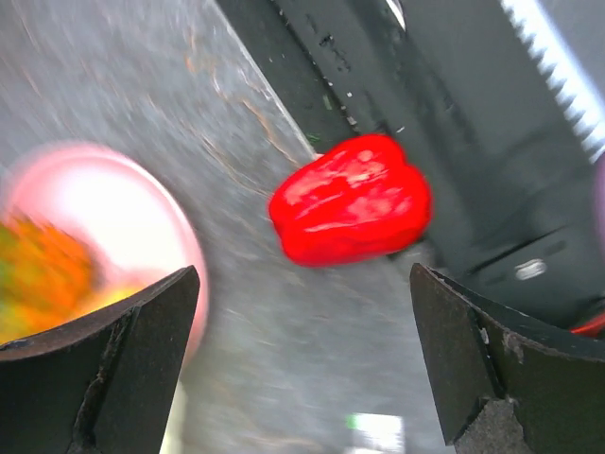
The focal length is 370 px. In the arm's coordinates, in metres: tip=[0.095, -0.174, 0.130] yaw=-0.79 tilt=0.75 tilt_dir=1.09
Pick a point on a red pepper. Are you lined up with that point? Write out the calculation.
Red pepper: at (355, 205)
Going straight down, the gripper lands at: (334, 243)
Offset right in the picture ≈ 0.011 m
Offset up in the picture ≈ 0.021 m
Picture right, in the arm's axes = (cos(yaw), sin(yaw)) = (cos(-0.79), sin(-0.79)) = (0.704, -0.710)
Picture up, in the arm's axes = (-sin(yaw), cos(yaw)) = (0.710, 0.704)
Move = offset right · picture right + offset up · picture up = 0.011 · (0.704, -0.710) + 0.021 · (0.710, 0.704) = (0.023, 0.007) m
New position = tip + move = (0.095, -0.174) + (0.023, 0.007) = (0.118, -0.167) m
Distance to move = √(0.023² + 0.007²) = 0.024 m
Lined up (within 0.02 m)? 0.024 ≥ 0.02, so no
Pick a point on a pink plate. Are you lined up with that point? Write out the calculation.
Pink plate: at (85, 188)
Going straight down, the gripper lands at: (334, 243)
Offset right in the picture ≈ -0.221 m
Offset up in the picture ≈ 0.024 m
Picture right, in the arm's axes = (cos(yaw), sin(yaw)) = (cos(-0.79), sin(-0.79)) = (0.704, -0.710)
Picture up, in the arm's axes = (-sin(yaw), cos(yaw)) = (0.710, 0.704)
Move = offset right · picture right + offset up · picture up = -0.221 · (0.704, -0.710) + 0.024 · (0.710, 0.704) = (-0.139, 0.174) m
New position = tip + move = (0.095, -0.174) + (-0.139, 0.174) = (-0.044, 0.000) m
Distance to move = √((-0.139)² + 0.174²) = 0.223 m
Lined up (within 0.02 m)? 0.223 ≥ 0.02, so no
